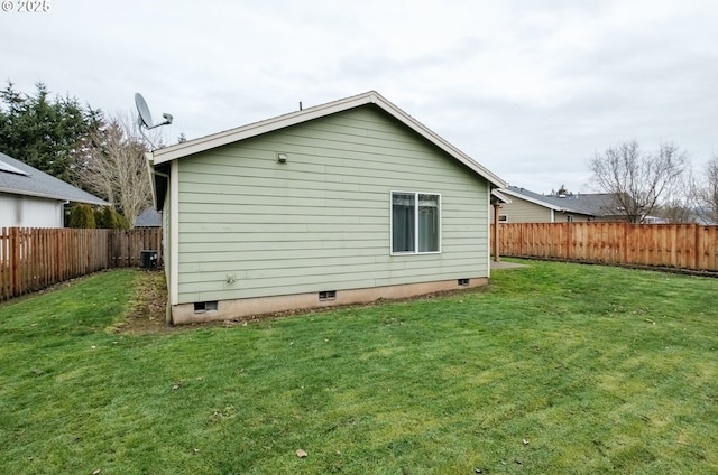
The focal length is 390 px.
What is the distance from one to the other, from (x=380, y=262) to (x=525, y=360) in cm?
404

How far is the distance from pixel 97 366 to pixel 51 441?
68.1 inches

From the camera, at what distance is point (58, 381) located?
419 centimetres

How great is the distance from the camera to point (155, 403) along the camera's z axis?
3635 mm

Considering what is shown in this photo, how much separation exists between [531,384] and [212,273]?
512cm

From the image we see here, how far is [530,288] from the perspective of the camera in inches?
378

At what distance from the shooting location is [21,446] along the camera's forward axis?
296cm

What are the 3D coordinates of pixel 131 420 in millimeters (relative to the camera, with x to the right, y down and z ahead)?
(-1936, 1563, 3326)

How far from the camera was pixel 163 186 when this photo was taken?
9344 millimetres

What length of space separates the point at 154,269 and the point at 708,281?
56.7 feet

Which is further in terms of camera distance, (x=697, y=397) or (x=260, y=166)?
(x=260, y=166)

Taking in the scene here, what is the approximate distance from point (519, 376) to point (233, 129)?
568 cm

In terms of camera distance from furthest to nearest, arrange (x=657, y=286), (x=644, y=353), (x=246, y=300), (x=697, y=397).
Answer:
(x=657, y=286), (x=246, y=300), (x=644, y=353), (x=697, y=397)

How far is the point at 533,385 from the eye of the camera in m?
3.98

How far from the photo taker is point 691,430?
315 centimetres

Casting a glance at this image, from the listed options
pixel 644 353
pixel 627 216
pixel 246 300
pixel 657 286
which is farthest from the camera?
pixel 627 216

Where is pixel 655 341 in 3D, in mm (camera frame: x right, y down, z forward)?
(4146, 1450, 5453)

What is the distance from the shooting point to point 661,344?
5.31m

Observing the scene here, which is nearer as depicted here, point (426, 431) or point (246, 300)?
point (426, 431)

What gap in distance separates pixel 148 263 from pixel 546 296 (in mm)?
13301

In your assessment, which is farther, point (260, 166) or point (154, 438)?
point (260, 166)

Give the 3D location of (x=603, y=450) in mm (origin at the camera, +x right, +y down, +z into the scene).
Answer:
(1796, 1573, 2873)

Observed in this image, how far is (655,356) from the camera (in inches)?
190
